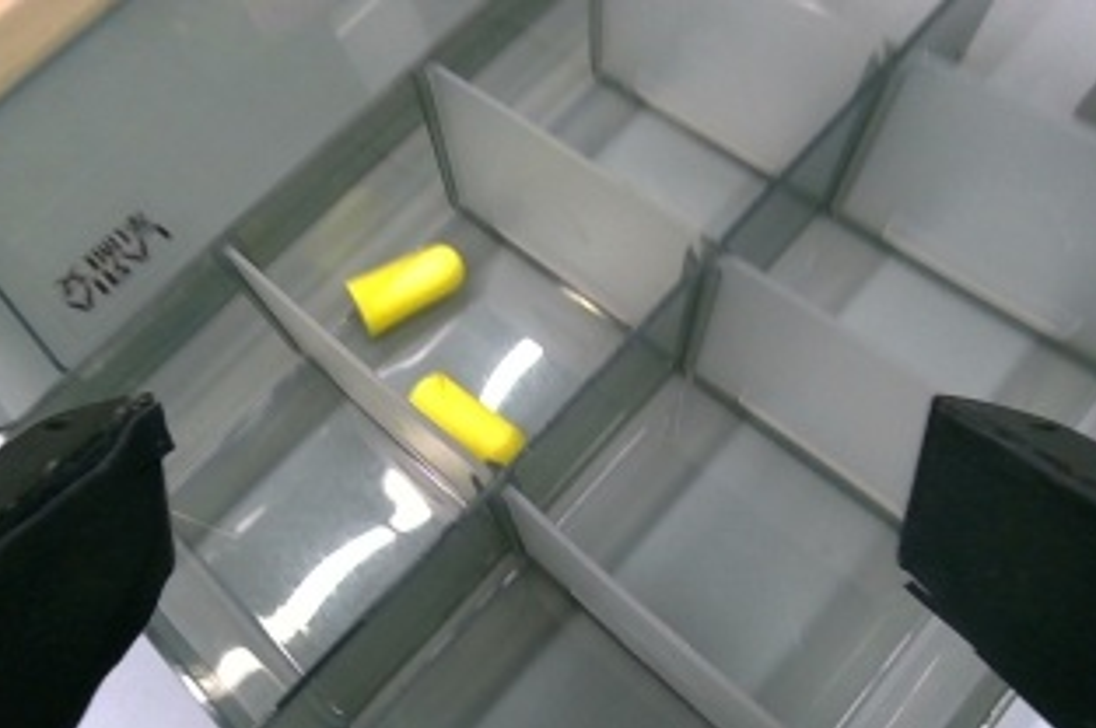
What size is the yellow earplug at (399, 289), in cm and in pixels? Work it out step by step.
Real size ≈ 2.4 cm
Edge pixels: (357, 311), (461, 259)
Apparent size = √((461 - 357)² + (311 - 259)²) = 116 px
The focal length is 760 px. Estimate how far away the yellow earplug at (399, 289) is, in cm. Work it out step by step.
Distance from the camera = focal length × real size / apparent size = 760 × 2.4 / 116 = 15.7 cm
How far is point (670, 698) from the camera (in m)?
0.131
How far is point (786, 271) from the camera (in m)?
0.157
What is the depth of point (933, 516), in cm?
8.0
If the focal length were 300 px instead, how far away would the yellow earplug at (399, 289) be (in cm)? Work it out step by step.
Distance from the camera = focal length × real size / apparent size = 300 × 2.4 / 116 = 6.2 cm
